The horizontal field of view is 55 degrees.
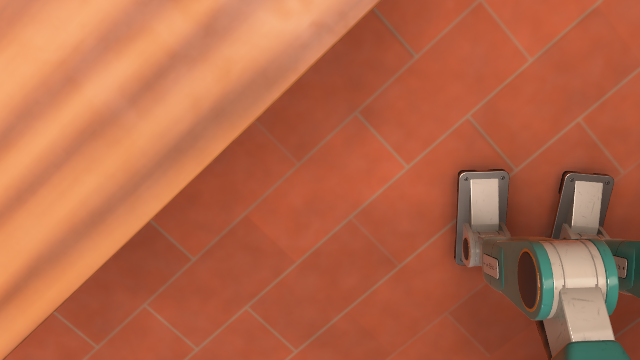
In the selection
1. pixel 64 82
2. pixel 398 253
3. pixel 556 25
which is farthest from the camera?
pixel 398 253

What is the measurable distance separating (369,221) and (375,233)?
1.15 inches

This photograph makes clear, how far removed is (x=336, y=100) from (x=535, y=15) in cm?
39.2

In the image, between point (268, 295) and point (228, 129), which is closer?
point (228, 129)

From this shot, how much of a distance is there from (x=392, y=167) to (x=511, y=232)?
28.4 centimetres

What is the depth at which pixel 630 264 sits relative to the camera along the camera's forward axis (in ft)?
3.054

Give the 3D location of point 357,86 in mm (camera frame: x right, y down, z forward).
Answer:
(70, -175, 1151)

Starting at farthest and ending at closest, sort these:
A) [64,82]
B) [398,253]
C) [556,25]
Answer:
1. [398,253]
2. [556,25]
3. [64,82]

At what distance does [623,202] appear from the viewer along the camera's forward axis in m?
1.229

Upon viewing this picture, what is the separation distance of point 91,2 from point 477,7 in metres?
0.903

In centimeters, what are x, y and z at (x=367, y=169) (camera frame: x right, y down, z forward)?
(9.3, -2.1, 120.2)

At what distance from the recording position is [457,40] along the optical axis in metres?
1.126

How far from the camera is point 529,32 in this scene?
1.123 m

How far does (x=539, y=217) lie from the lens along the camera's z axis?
1.238 m

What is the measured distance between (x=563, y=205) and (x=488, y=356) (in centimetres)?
37.7

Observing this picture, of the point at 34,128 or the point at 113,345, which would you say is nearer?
the point at 34,128

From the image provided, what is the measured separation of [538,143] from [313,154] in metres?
0.436

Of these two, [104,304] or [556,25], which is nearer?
[556,25]

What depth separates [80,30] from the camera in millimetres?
337

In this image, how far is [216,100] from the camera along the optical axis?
350 millimetres

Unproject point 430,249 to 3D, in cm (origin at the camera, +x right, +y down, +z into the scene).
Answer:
(22.6, 14.2, 125.7)

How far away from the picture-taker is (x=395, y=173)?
1205 mm

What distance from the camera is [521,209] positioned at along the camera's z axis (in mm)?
1232
